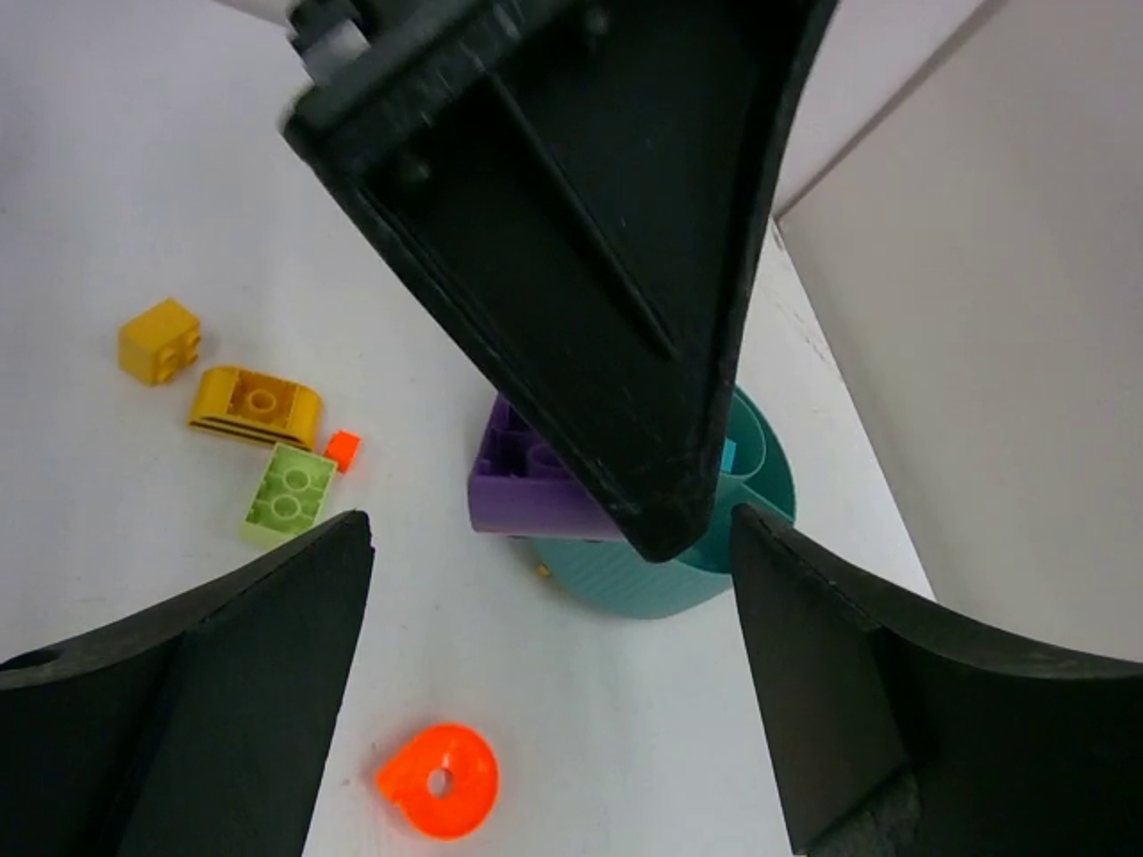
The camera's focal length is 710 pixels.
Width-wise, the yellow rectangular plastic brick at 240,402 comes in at 3.5 centimetres.
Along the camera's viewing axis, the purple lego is 13.0 centimetres out.
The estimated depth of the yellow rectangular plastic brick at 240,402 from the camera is 35.6 centimetres.
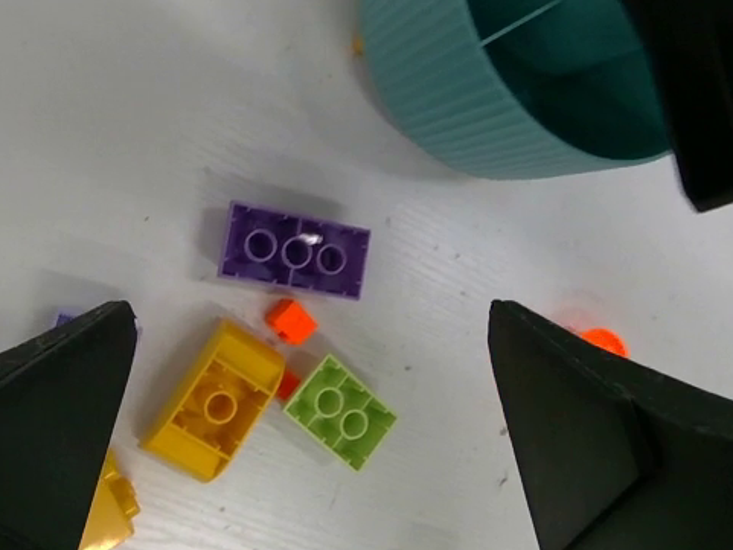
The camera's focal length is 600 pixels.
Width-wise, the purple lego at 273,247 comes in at 3.0 centimetres.
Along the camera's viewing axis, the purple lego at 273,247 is 24.7 centimetres out.
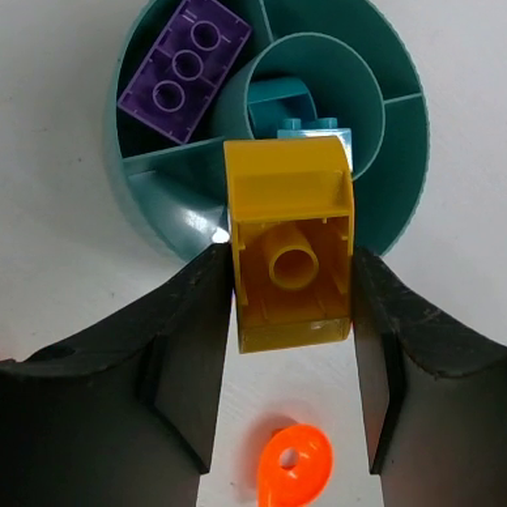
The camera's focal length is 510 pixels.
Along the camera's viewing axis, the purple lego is 21.9 centimetres out.
